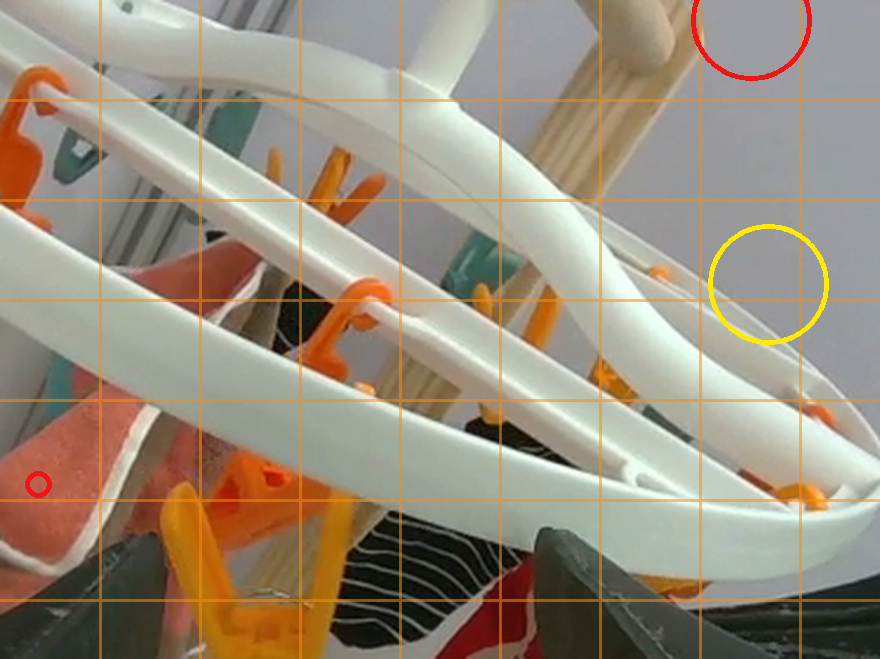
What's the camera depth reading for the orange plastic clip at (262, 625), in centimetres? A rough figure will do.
about 17 cm
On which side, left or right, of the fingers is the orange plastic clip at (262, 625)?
left
